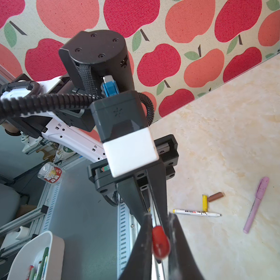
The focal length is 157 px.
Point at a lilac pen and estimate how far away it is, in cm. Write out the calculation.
Position in the image: (255, 206)
Endpoints: (245, 233), (266, 176)
Size in pixels = sqrt((266 - 245)^2 + (233 - 176)^2) = 61 px
Physical size ≈ 13.6 cm
Depth = focal length * physical size / size in pixels = 157 * 13.6 / 61 = 35.0 cm
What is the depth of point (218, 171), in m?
0.464
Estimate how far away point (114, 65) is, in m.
0.156
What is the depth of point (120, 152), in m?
0.093
